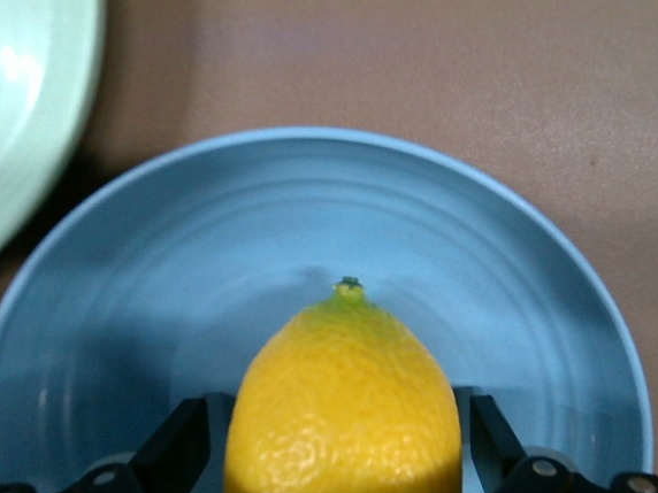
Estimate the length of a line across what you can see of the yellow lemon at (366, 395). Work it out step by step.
Physical span ~ 5.3 cm
Endpoints: (238, 395), (453, 395)
Span in pixels = 453 - 238 = 215 px
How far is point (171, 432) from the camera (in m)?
0.125
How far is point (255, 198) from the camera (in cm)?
13.1
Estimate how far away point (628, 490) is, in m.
0.095
